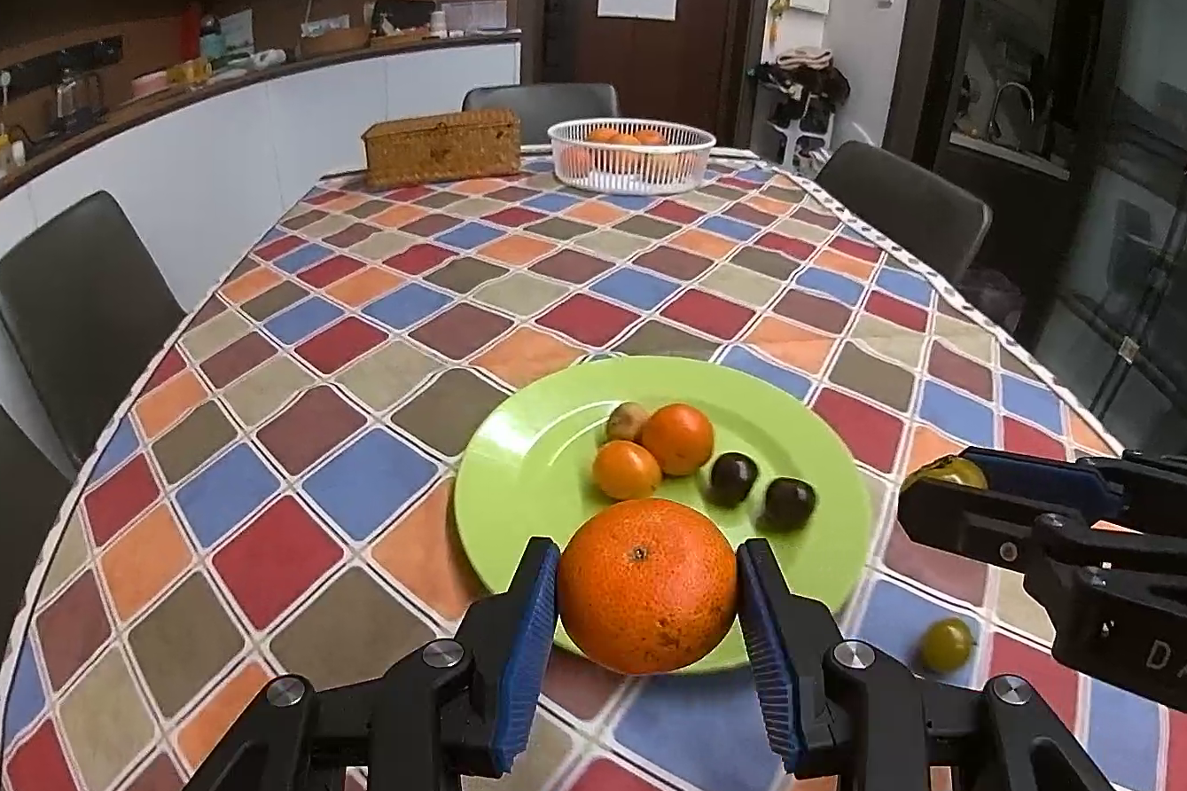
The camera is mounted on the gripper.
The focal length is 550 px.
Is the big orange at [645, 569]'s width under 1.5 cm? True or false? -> false
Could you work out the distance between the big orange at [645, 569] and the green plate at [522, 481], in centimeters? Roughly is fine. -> around 19 cm
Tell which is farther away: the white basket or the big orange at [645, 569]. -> the white basket
